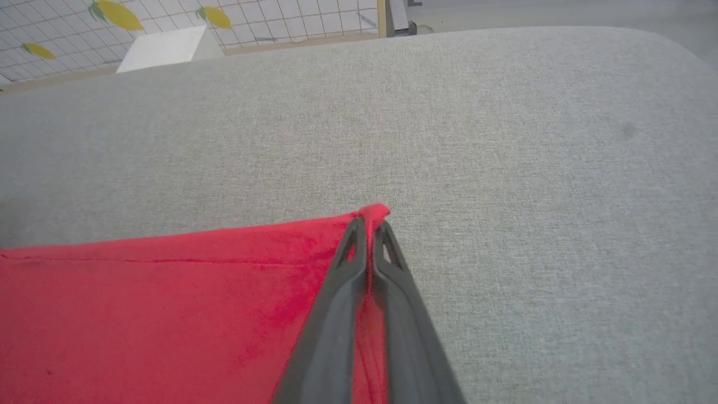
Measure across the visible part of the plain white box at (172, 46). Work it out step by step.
True size ~ 24.3 cm
Edge pixels: (126, 54), (215, 40)
Size in the image = sqrt((215 - 126)**2 + (54 - 40)**2) = 90 px
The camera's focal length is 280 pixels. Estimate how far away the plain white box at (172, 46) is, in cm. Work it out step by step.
Distance = focal length * true size / size in the image = 280 * 24.3 / 90 = 75.6 cm
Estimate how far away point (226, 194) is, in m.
0.20
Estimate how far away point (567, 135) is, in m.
0.20
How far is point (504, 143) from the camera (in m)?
0.20
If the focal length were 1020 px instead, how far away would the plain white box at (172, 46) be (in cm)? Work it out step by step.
Distance = focal length * true size / size in the image = 1020 * 24.3 / 90 = 275.4 cm
